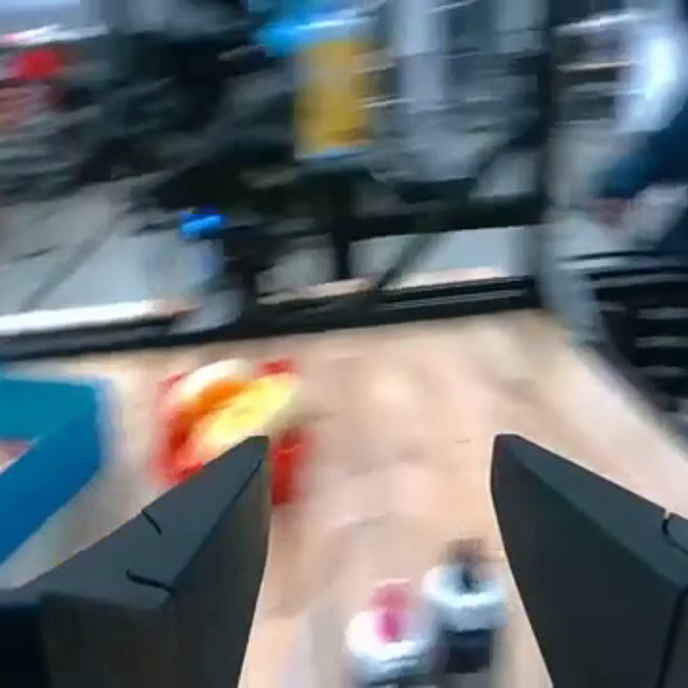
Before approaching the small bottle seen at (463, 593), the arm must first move 4.7 cm right and 13.6 cm down.
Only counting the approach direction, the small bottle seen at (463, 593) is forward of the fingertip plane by 12.0 cm.
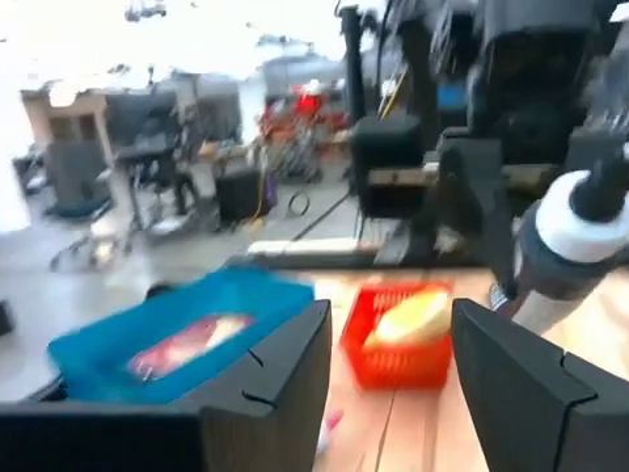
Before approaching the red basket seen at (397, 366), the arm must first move 3.0 cm right and 20.4 cm down.
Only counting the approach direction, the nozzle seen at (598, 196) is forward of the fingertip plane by 2.6 cm.
